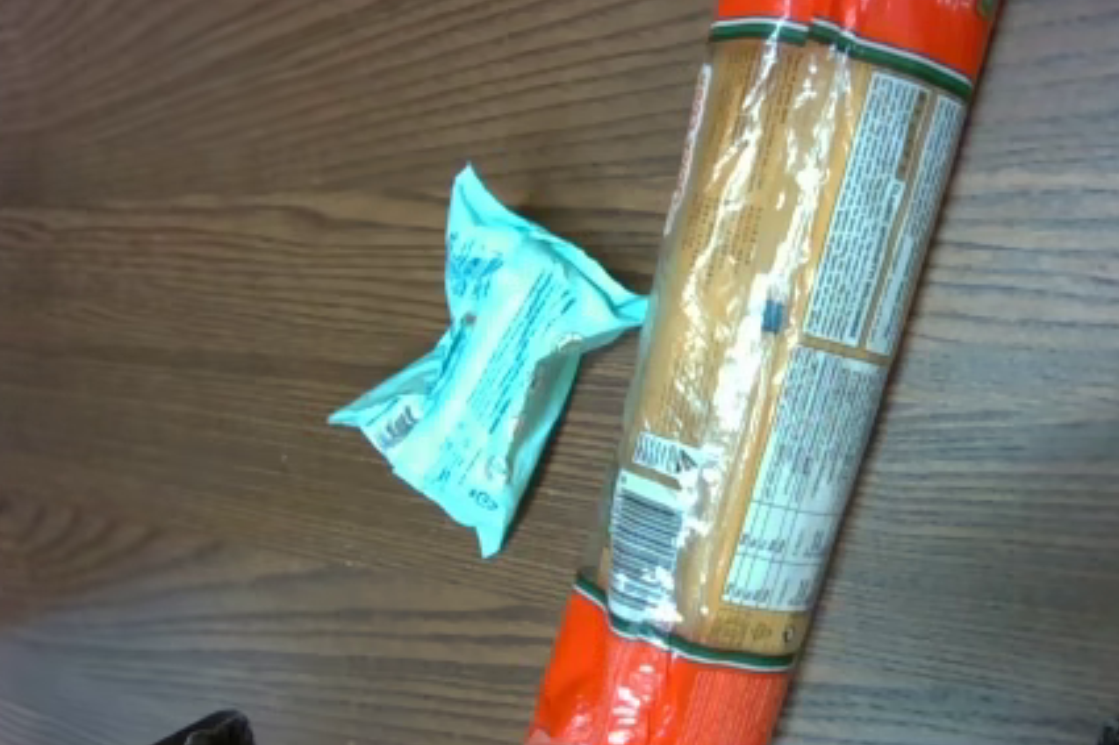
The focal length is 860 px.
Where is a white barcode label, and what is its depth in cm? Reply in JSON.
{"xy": [643, 504], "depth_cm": 26.3}
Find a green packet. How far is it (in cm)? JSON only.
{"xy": [456, 417], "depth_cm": 30.9}
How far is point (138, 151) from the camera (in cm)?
42.1
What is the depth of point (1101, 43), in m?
0.246
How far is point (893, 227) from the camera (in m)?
0.245
